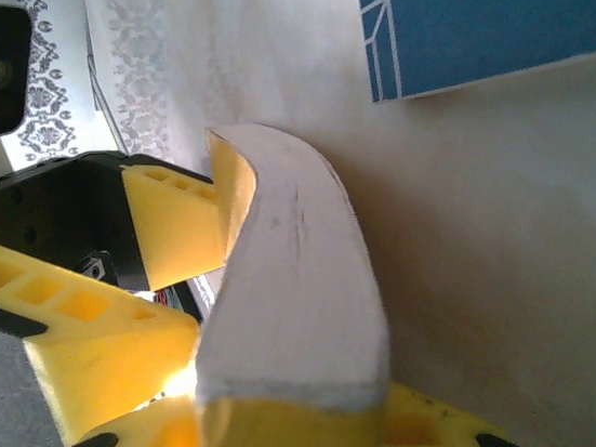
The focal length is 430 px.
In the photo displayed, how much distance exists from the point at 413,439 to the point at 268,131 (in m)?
0.089

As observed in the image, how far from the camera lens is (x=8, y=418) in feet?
0.319

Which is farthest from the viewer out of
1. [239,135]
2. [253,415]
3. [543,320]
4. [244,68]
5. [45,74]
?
[45,74]

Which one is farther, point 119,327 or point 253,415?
point 119,327

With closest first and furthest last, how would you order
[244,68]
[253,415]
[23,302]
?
[253,415]
[23,302]
[244,68]

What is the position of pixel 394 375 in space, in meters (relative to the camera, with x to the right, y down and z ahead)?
(0.026, 0.041, 0.114)

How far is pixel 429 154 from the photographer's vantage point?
0.279ft

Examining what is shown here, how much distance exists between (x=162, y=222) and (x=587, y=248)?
5.98 inches

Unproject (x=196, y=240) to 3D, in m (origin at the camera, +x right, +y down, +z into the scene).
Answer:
(-0.042, 0.007, 0.177)

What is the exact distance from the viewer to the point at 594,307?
0.064m

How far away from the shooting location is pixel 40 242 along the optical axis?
0.517 feet

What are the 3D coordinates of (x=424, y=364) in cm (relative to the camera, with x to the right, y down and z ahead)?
(3.0, 3.4, 10.2)

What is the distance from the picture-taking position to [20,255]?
11.1cm

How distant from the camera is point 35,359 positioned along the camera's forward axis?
8.9cm

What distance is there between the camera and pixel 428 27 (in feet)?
0.218

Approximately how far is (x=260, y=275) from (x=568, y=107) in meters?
0.050

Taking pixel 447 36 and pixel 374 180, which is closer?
pixel 447 36

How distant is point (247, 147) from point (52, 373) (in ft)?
0.226

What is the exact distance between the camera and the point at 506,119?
0.069 m

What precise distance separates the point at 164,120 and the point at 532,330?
24.4 centimetres

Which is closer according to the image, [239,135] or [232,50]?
[239,135]

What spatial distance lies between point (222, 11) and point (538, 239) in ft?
0.441

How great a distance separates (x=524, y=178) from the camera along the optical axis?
6.9cm
